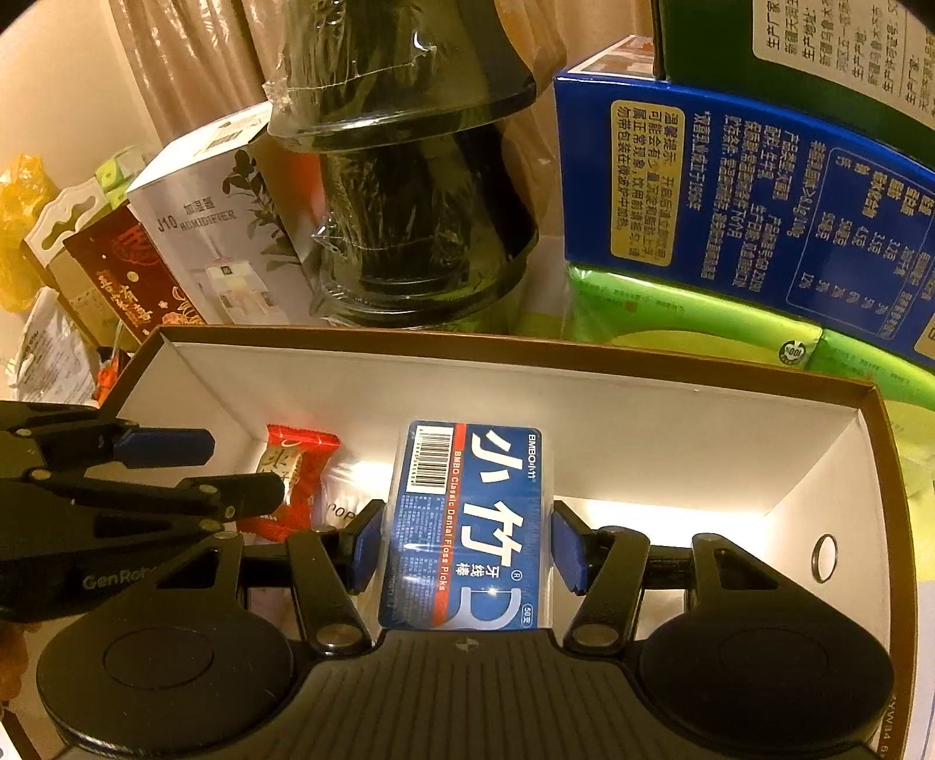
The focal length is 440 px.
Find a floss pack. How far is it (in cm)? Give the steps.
Pixel: (467, 520)
Edges: (386, 523), (549, 530)
Size in pixels = √((549 - 386)² + (530 - 523)²) = 163 px
Real size ≈ 4.8 cm
Depth = focal length · real size / size in pixels = 440 · 4.8 / 163 = 13.0 cm
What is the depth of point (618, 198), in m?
0.157
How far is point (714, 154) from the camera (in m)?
0.122
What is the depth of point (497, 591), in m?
0.111
